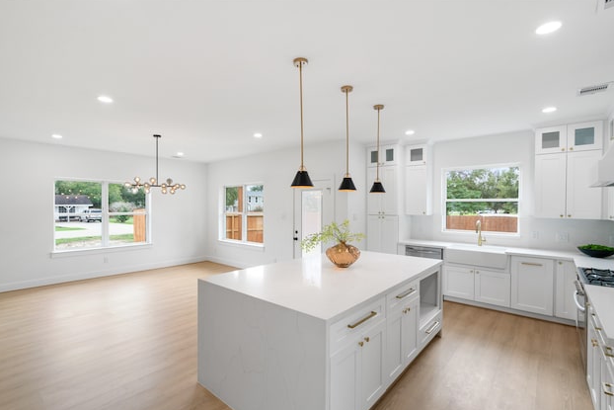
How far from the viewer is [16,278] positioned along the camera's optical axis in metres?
5.23

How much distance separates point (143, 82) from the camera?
2733 millimetres

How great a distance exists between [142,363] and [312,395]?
6.68 feet

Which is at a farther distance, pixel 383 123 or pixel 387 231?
pixel 387 231

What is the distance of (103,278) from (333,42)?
6526 mm

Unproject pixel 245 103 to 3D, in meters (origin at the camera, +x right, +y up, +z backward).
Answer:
(-0.69, 1.13, -3.30)

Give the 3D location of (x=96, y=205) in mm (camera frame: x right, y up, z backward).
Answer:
(-4454, 0, -6270)

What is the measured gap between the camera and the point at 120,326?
3.69 metres

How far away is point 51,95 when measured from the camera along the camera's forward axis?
305 centimetres

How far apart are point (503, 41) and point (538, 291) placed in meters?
3.39

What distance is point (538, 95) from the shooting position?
300 centimetres

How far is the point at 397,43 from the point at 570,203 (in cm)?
347

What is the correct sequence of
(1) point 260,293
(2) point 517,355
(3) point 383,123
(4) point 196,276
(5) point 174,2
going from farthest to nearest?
(4) point 196,276
(3) point 383,123
(2) point 517,355
(1) point 260,293
(5) point 174,2

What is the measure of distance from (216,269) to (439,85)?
594cm

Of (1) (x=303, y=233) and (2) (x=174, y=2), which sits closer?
(2) (x=174, y=2)

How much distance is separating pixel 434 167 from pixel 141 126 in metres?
4.81

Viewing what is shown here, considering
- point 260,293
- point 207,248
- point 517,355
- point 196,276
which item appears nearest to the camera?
point 260,293

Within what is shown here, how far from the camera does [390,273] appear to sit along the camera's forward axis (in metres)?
2.67

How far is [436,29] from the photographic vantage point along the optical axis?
6.22 ft

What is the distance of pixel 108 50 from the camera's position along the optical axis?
2.18m

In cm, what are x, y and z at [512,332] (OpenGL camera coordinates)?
(246, -152, -354)

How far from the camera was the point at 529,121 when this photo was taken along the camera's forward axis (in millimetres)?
3900

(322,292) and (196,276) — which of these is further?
(196,276)
